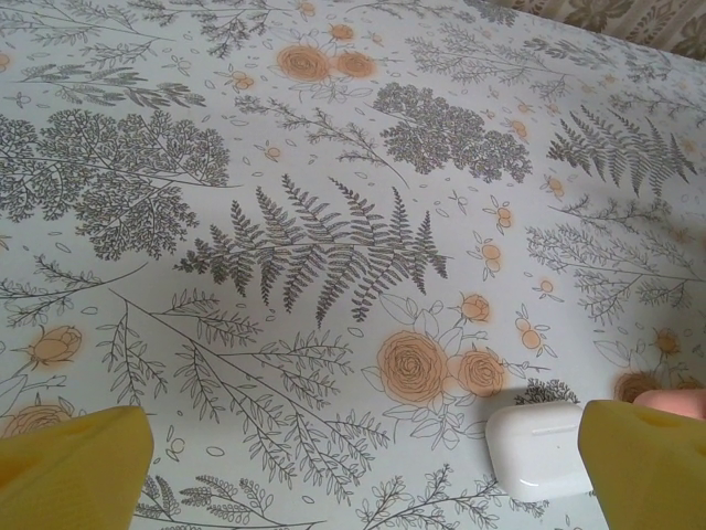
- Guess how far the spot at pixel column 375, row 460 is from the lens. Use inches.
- It's about 8.2in away.
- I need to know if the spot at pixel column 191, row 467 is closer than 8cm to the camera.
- No
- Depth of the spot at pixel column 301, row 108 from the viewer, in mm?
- Close to 305mm.
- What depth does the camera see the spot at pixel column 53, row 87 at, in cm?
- Depth: 26.4cm.
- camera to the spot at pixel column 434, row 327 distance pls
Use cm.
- I'd say 24.9cm.
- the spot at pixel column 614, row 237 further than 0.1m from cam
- Yes
